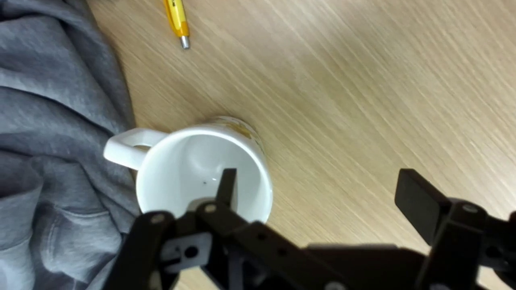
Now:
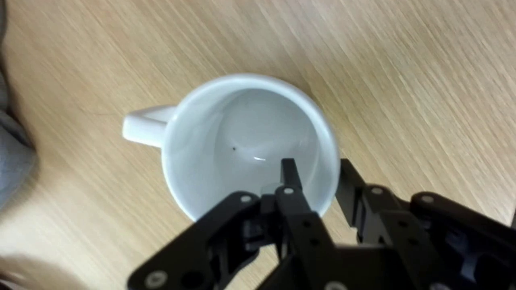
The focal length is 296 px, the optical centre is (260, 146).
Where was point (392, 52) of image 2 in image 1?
[465, 127]
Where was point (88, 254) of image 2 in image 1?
out of view
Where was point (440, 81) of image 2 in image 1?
[503, 143]
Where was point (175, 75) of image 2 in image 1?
[288, 163]
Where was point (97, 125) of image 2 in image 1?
hidden
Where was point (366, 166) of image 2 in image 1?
hidden
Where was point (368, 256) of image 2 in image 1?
on the gripper
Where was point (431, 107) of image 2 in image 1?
[498, 162]
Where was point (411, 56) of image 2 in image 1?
[479, 128]
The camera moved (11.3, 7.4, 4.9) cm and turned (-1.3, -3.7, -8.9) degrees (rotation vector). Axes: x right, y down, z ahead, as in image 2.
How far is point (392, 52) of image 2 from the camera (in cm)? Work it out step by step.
In image 1: (465, 127)
Lens distortion: small
Without the rotation = (465, 127) rotated by (1.3, 3.7, 8.9) degrees = (496, 154)
Parallax in x = 496 - 392 = 104 px
Pixels from centre = 496 - 260 = 236 px
Depth = (focal length * move right - pixels from centre * move ahead) / parallax = (296 * 11.3 - 236 * 4.9) / 104 = (3344.8 - 1156.4) / 104 = 2188.4 / 104 = 21.0 cm
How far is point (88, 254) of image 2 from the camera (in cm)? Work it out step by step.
In image 1: out of view, so can't triangulate
Estimated depth ~ 31.1 cm
